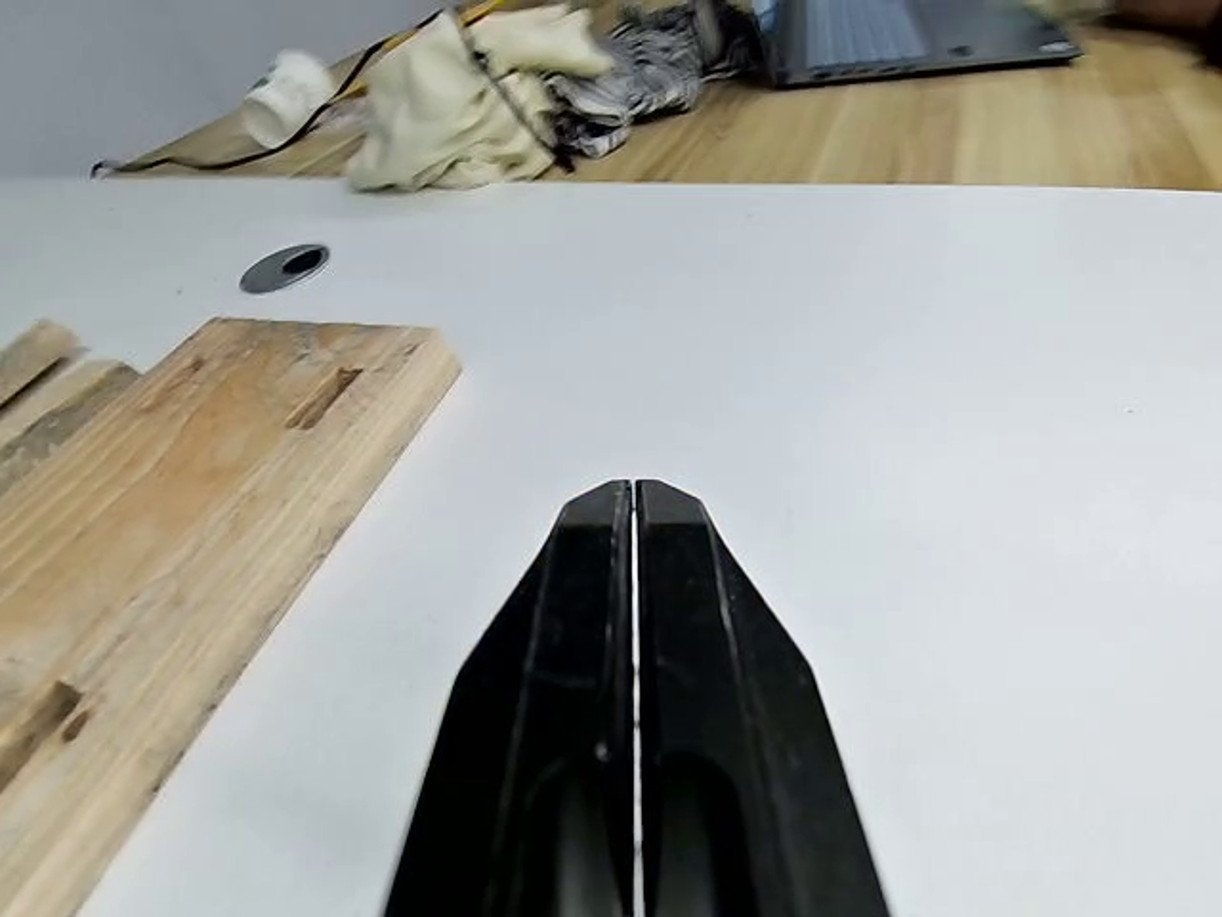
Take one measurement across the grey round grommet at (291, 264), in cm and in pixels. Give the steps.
Real size ~ 6.3 cm
Edge pixels: (240, 287), (327, 249)
Size in pixels = sqrt((327 - 240)**2 + (287 - 249)**2) = 95 px
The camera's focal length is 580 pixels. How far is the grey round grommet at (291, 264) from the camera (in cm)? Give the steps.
Depth = focal length * real size / size in pixels = 580 * 6.3 / 95 = 38.5 cm
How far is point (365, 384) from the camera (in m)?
0.247
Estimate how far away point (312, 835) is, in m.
0.155
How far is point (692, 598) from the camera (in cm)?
6.8
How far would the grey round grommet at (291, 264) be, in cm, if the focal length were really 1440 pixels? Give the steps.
Depth = focal length * real size / size in pixels = 1440 * 6.3 / 95 = 95.5 cm
